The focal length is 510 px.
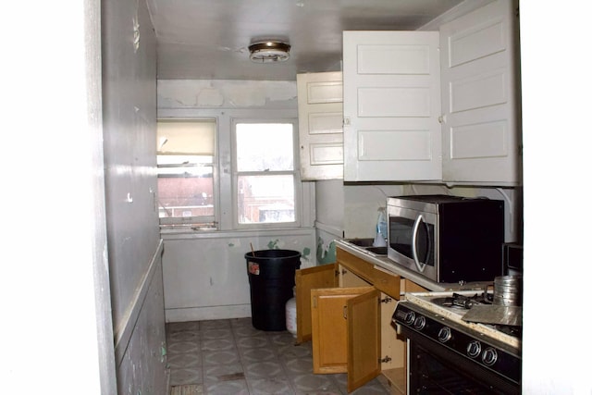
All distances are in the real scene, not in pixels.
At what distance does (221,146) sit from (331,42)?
171 cm

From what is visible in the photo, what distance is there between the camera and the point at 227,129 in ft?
16.3

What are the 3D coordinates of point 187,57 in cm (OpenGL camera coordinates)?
(-86, 111, -406)

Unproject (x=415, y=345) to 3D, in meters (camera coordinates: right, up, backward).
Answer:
(0.53, -0.65, -2.25)

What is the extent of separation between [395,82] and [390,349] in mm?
1687

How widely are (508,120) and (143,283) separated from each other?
1804 mm

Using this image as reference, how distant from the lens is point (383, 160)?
3156mm

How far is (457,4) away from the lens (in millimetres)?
2920

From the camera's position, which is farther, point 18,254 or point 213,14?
point 213,14

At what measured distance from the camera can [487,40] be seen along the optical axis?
2.53 meters

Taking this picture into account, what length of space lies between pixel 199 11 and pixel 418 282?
76.5 inches

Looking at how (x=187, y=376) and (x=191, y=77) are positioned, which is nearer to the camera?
(x=187, y=376)

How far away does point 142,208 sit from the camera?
2238 millimetres

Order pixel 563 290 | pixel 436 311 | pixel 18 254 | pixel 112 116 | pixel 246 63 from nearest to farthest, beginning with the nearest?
1. pixel 18 254
2. pixel 563 290
3. pixel 112 116
4. pixel 436 311
5. pixel 246 63

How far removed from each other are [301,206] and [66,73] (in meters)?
4.61

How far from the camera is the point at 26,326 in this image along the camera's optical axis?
58 centimetres

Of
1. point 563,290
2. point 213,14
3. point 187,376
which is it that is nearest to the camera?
point 563,290

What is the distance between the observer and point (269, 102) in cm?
504

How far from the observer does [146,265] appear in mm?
2344

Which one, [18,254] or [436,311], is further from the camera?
[436,311]

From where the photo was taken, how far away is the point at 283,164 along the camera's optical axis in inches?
203

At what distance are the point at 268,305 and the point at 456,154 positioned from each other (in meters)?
2.36

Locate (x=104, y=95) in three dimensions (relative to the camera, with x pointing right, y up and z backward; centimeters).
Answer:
(-48, 26, -129)
